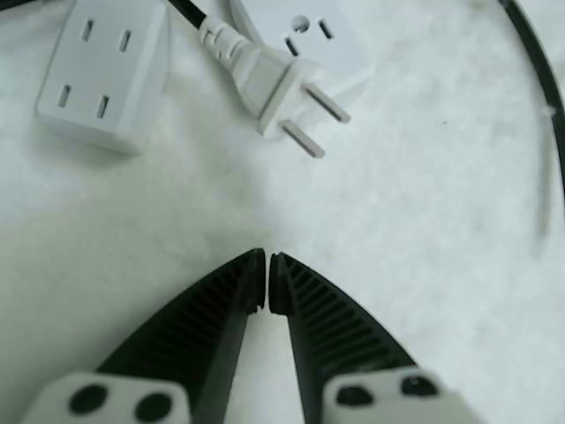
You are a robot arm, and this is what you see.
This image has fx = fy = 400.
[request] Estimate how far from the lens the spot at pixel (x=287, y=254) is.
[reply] approx. 13.4 centimetres
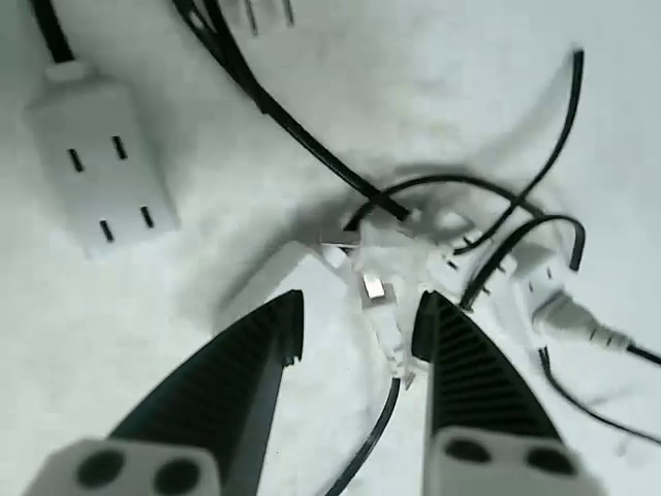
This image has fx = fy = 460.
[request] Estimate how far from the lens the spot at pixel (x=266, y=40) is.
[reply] approx. 16.3 centimetres
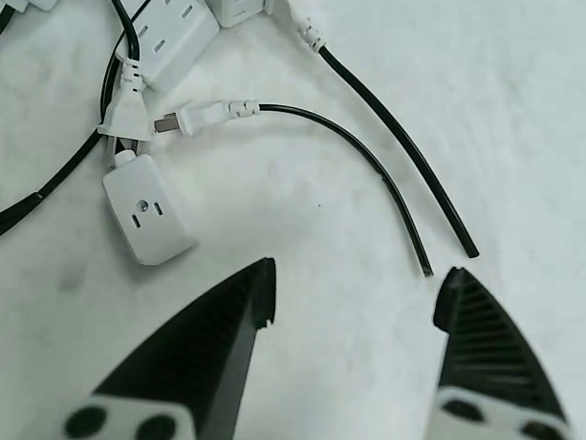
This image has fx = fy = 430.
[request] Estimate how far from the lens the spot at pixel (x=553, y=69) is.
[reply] approx. 21.2 centimetres
